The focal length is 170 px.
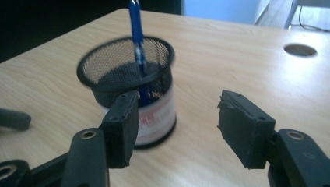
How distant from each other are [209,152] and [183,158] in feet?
0.098

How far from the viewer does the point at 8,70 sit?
14.32 inches

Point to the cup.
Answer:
[130, 88]

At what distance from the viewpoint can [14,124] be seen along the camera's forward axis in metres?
0.224

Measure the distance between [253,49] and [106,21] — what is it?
0.429 metres

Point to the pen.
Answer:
[137,35]

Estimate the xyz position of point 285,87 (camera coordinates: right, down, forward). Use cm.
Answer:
(17.6, -0.8, 24.3)

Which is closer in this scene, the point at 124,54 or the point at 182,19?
the point at 124,54

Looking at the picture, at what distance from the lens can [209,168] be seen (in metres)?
0.171

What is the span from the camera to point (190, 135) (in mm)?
202

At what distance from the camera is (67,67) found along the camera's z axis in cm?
34.5

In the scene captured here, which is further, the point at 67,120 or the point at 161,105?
the point at 67,120

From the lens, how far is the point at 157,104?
0.166m

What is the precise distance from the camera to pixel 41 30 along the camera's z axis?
3.029ft

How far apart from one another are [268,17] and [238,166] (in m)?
2.238

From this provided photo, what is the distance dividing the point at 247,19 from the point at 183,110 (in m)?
1.716

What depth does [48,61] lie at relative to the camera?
1.230 ft

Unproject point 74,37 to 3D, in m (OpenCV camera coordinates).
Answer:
(-0.246, -0.151, 0.458)

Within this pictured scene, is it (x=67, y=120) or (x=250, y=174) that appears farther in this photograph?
(x=67, y=120)
